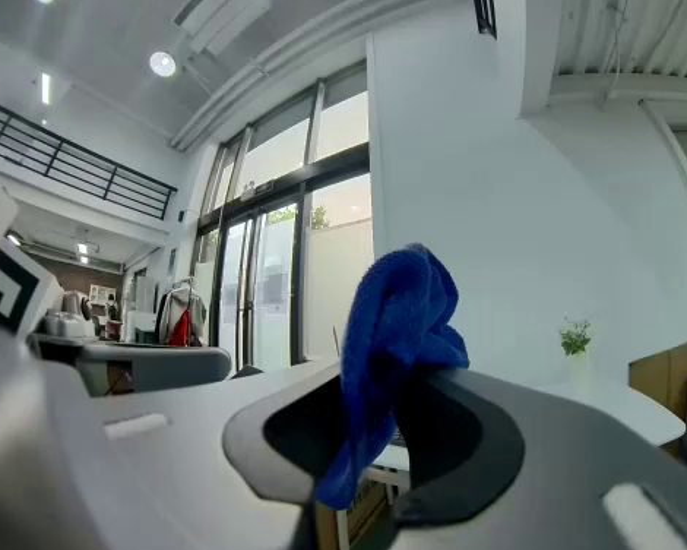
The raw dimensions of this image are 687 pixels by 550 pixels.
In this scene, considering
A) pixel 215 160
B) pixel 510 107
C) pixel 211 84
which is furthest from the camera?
pixel 215 160

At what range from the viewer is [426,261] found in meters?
0.081

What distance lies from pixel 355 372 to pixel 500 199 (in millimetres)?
1364

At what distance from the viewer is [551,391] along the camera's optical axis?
2.061 feet

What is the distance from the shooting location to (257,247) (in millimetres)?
2610

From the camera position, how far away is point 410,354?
79 millimetres

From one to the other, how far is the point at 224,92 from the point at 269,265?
10.818 feet

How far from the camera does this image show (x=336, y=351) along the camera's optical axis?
1850mm

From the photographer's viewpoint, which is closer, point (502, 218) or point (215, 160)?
point (502, 218)

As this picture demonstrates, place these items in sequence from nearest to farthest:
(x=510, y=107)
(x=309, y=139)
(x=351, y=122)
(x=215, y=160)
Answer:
(x=510, y=107) < (x=351, y=122) < (x=309, y=139) < (x=215, y=160)

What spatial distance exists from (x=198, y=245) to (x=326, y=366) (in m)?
4.398

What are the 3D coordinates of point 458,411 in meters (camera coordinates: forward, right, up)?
(0.063, 0.037, -0.048)

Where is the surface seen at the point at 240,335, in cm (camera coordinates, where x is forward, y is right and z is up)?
(247.5, -119.1, -70.6)

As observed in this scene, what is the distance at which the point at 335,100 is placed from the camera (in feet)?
7.975

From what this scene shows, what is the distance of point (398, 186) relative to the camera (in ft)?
4.547

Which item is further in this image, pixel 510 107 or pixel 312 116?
pixel 312 116

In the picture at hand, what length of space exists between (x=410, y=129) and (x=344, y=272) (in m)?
1.285

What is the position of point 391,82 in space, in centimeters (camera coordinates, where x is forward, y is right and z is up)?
(155.8, 38.5, 177.3)

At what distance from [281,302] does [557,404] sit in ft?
7.519

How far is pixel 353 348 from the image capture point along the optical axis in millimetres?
82

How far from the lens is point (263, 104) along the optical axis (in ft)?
10.278

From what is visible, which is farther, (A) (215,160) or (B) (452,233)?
(A) (215,160)

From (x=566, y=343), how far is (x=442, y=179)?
3.682 ft
